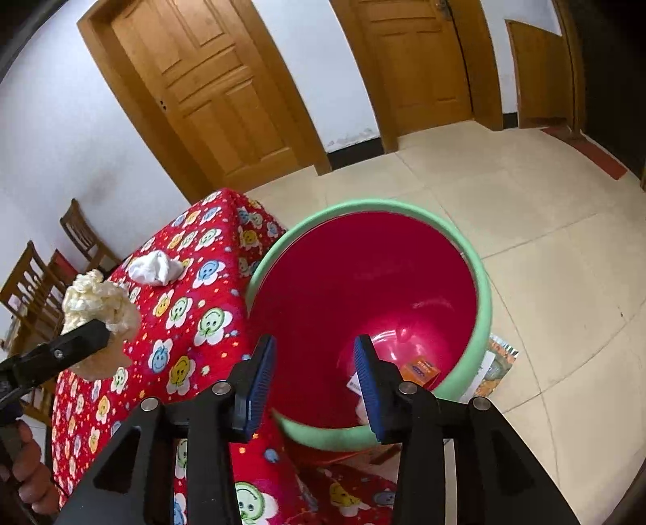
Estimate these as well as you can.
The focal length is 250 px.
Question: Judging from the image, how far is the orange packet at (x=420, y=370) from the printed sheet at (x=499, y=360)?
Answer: ~5.8 inches

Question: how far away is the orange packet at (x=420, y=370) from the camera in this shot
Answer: Maybe 12.7 inches.

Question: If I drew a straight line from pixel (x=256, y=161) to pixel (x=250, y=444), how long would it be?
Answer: roughly 69.4 inches

